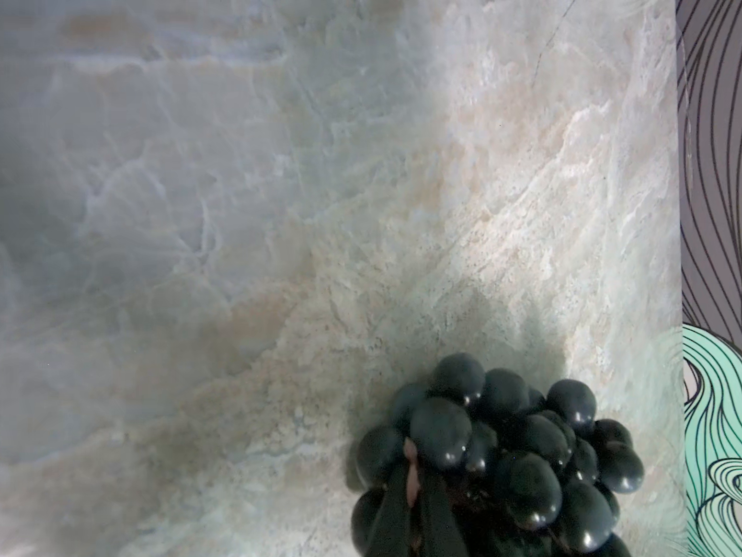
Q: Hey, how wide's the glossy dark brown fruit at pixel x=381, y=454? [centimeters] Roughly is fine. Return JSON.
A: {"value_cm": 1}
